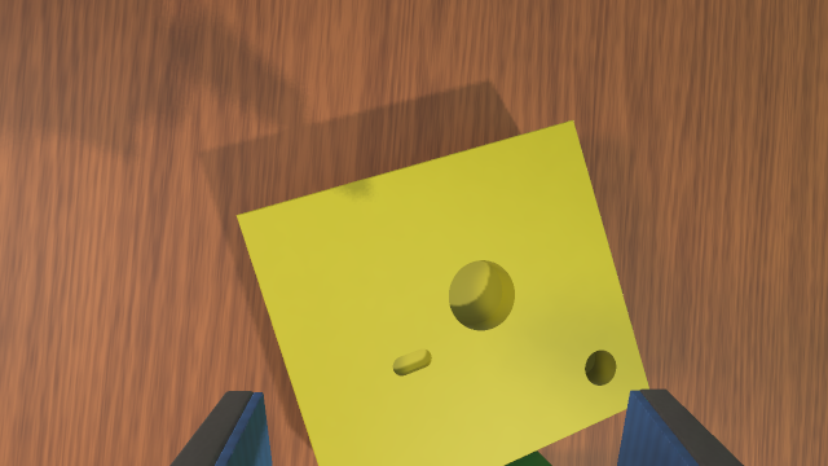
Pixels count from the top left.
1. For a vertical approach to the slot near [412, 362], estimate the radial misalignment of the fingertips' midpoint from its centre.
1.7 cm
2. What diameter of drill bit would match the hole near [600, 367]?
1.7 cm
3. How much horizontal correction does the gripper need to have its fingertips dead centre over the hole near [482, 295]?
4.7 cm
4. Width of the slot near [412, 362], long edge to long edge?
0.8 cm
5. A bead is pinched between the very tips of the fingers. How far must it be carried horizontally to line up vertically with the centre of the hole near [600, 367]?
10.6 cm
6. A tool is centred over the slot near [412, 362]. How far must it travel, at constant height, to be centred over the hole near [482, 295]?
4.3 cm
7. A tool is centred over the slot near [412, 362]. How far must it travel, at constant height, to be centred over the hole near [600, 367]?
9.3 cm
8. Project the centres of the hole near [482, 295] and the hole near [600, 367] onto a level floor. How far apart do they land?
7.0 cm
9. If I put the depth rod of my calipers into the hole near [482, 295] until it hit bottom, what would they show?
1.4 cm
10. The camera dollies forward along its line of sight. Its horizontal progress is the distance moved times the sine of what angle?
12 degrees
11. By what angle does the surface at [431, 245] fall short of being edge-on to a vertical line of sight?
90 degrees
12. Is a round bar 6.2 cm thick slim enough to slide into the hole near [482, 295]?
no
